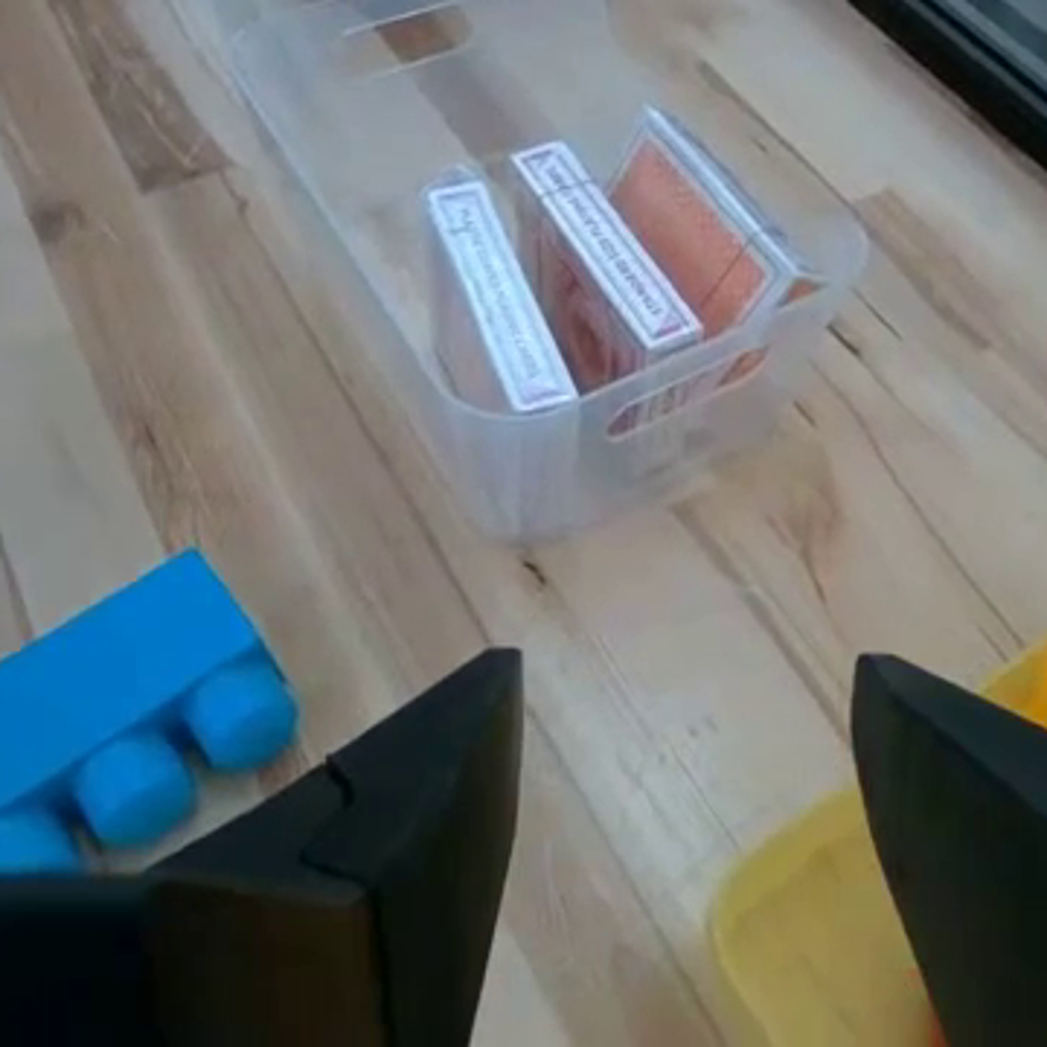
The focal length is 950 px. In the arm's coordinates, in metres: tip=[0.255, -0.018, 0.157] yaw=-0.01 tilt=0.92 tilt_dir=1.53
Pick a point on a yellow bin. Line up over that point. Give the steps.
Yellow bin: pixel (809, 926)
Going straight down, the gripper lands at: (615, 943)
Offset right in the picture ~ 0.054 m
Offset up in the picture ~ 0.006 m
Picture right, in the arm's axes = (cos(yaw), sin(yaw)) = (cos(-0.01), sin(-0.01)) = (1.000, -0.010)
Picture up, in the arm's axes = (-sin(yaw), cos(yaw)) = (0.010, 1.000)
Move = offset right * picture right + offset up * picture up = 0.054 * (1.000, -0.010) + 0.006 * (0.010, 1.000) = (0.054, 0.005) m
Target = tip + move = (0.255, -0.018) + (0.054, 0.005) = (0.309, -0.013) m
Length of the move = sqrt(0.054**2 + 0.005**2) = 0.054 m
Lined up to begin with (within 0.02 m)? 0.054 >= 0.02, so no
